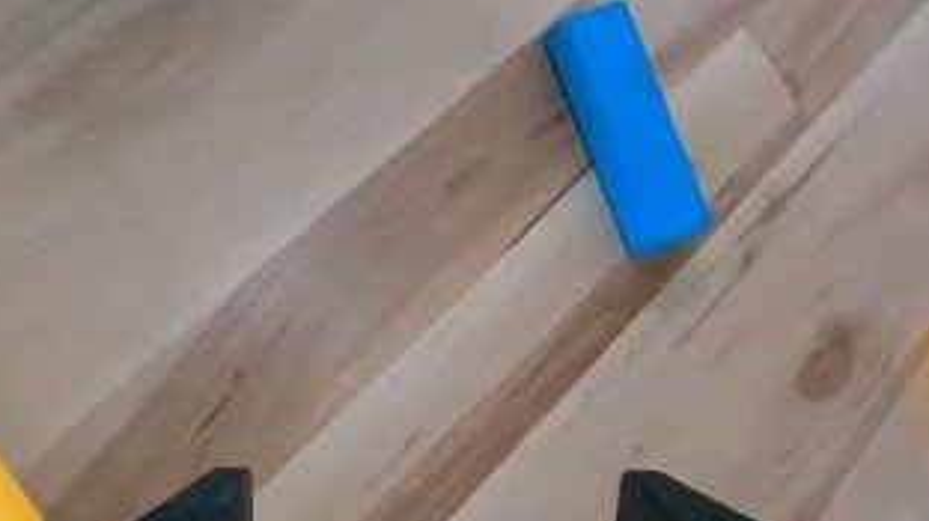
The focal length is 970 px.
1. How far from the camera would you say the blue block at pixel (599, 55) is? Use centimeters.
It's 29.1 cm away.
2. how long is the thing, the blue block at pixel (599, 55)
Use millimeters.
around 76 mm
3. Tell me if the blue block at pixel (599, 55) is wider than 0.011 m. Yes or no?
Yes
